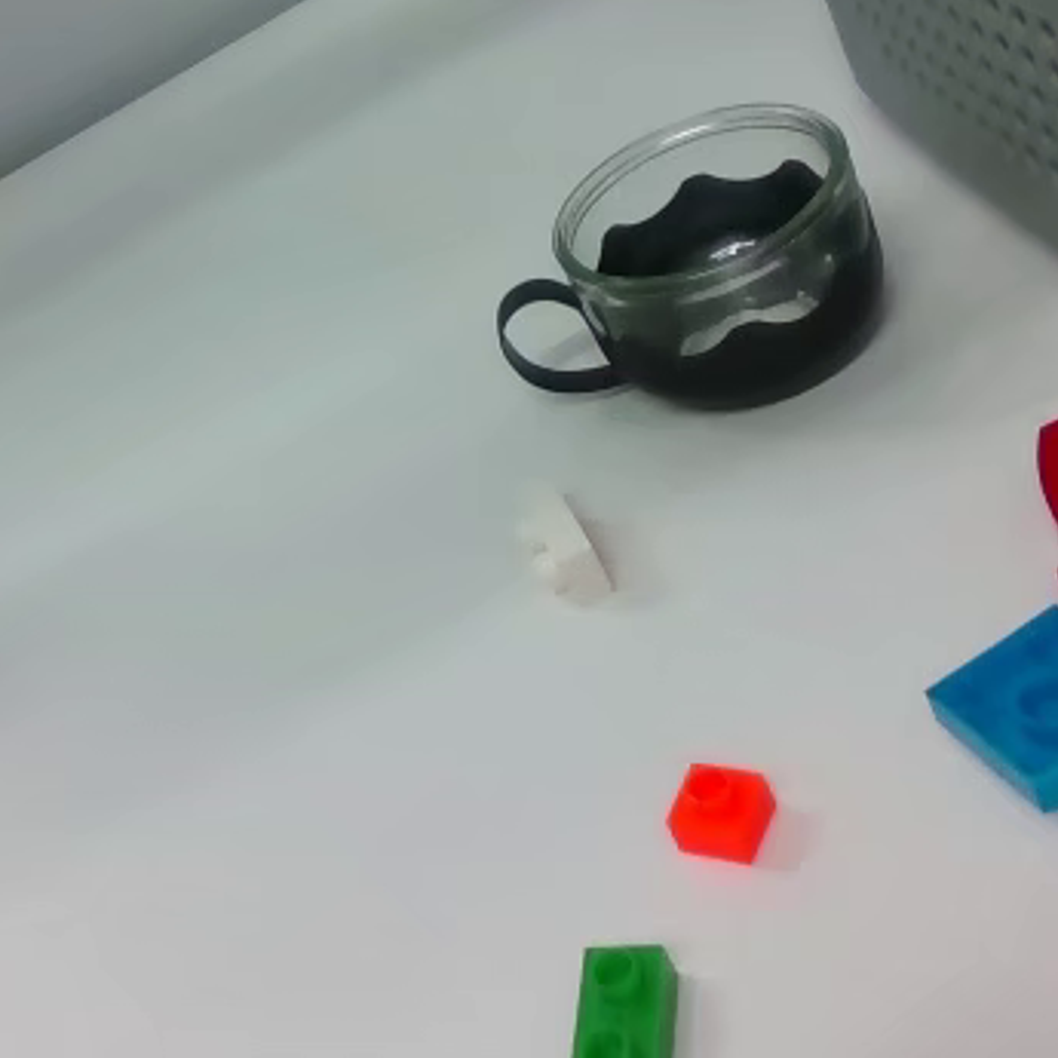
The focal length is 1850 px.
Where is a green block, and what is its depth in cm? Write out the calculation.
Location: (624, 979)
Edges: (581, 1001), (676, 1001)
Apparent size = 676 - 581 = 95 px
Physical size ~ 1.7 cm
Depth = focal length * physical size / apparent size = 1850 * 1.7 / 95 = 33.1 cm
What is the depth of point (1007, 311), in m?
0.455
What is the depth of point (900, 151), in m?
0.523
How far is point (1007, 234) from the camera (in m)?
0.476
